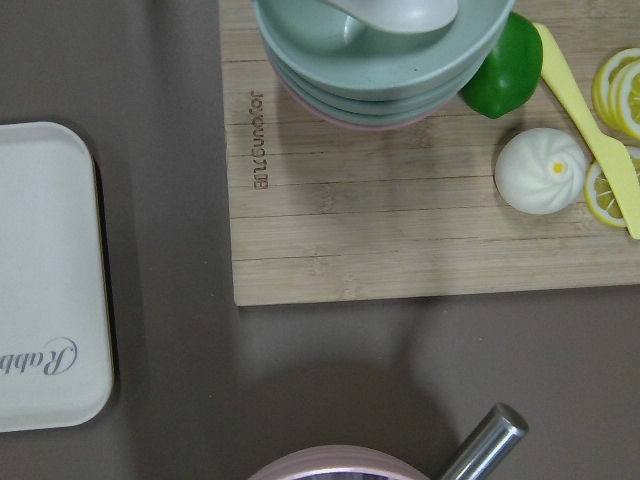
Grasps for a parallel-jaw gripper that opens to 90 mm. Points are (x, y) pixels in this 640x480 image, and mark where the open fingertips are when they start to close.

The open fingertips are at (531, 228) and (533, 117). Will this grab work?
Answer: Yes

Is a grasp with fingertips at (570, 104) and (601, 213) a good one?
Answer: No

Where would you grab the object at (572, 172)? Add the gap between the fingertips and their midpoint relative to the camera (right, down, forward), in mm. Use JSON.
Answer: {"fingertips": [[518, 117], [546, 228]], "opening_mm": 81, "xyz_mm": [150, -46, 328]}

